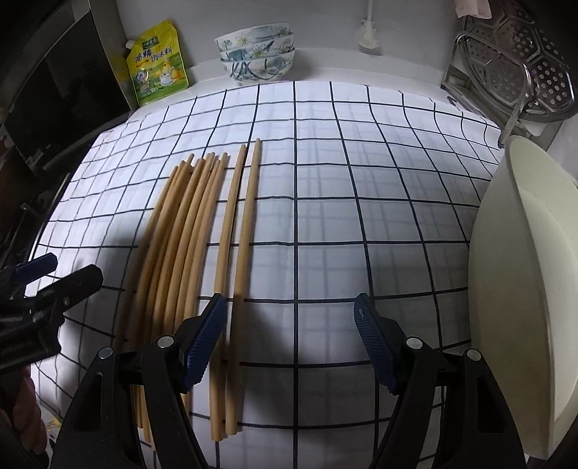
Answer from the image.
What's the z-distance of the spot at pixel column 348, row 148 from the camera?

19.3 cm

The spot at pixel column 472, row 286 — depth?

10.9 cm

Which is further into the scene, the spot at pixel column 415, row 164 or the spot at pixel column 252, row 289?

The spot at pixel column 415, row 164

